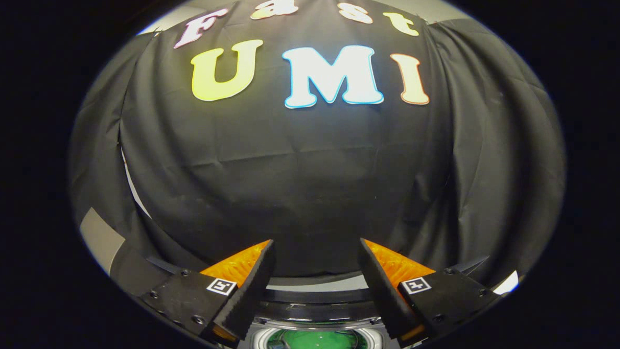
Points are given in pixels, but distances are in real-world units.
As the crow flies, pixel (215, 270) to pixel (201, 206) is 74 centimeters.
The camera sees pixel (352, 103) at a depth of 57 centimeters.
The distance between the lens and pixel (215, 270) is 8 centimeters.
